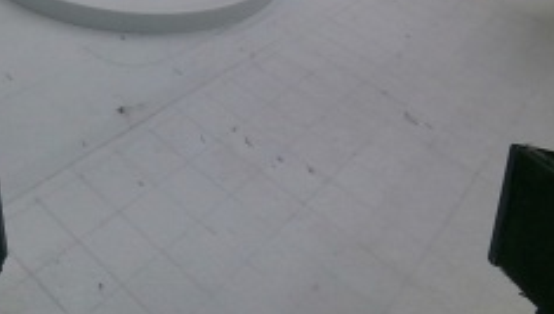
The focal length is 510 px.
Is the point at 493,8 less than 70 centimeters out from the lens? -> Yep.
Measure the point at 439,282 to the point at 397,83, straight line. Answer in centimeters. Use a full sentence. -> The distance separating the point at 439,282 and the point at 397,83 is roughly 12.5 centimeters.
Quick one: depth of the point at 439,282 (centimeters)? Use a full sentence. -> In this image, the depth of the point at 439,282 is roughly 20.8 centimeters.
